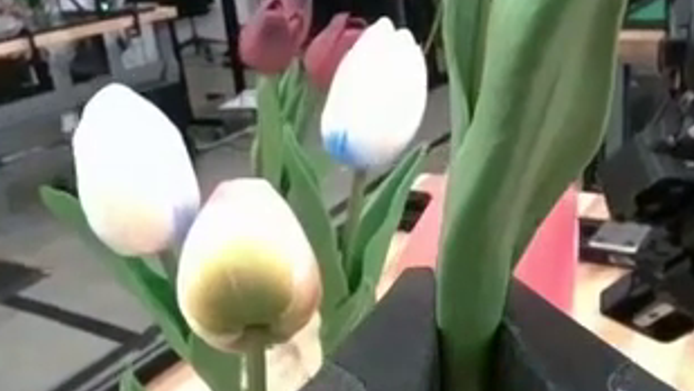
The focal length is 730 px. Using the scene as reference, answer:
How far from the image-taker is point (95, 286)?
9.364 feet

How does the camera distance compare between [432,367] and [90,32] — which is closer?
[432,367]

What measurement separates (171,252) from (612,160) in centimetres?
26.7

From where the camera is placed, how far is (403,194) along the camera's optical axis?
269 mm

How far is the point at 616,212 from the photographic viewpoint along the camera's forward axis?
0.389 metres

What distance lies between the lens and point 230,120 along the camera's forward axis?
181.41 inches

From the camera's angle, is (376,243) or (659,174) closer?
(376,243)

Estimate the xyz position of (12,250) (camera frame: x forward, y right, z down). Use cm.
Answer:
(326.9, -145.6, 23.9)

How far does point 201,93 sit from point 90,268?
7.588 ft

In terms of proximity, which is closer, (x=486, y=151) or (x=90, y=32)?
(x=486, y=151)

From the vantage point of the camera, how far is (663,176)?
360mm

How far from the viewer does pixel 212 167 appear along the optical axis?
157.67 inches

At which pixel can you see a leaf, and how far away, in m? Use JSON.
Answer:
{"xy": [468, 275], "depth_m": 0.087}

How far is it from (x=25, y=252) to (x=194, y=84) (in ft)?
7.426

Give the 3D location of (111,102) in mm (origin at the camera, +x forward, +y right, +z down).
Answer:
(200, -63, -25)

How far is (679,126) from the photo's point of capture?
0.378 m

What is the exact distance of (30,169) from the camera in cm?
396.2

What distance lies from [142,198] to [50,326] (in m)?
2.616
